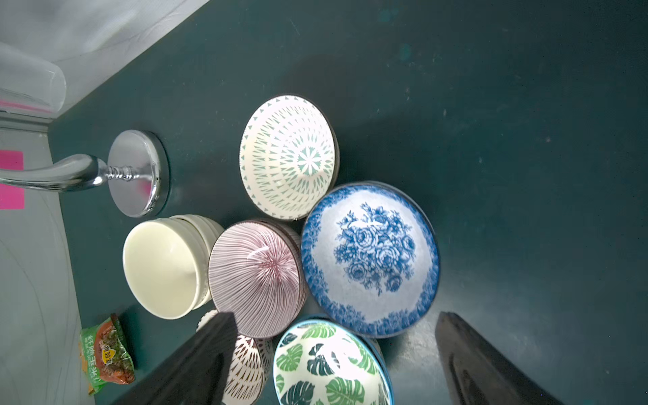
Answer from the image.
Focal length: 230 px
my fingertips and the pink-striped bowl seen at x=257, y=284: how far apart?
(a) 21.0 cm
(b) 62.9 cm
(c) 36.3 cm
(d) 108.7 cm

a

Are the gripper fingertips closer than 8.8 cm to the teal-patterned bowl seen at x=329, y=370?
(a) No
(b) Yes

a

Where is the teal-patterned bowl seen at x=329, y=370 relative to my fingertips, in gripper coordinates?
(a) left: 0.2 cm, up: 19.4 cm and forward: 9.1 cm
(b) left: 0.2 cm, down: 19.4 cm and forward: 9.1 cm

b

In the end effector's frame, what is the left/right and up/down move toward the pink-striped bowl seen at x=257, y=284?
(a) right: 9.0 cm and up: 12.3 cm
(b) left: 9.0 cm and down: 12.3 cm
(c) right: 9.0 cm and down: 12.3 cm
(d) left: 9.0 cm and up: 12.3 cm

b

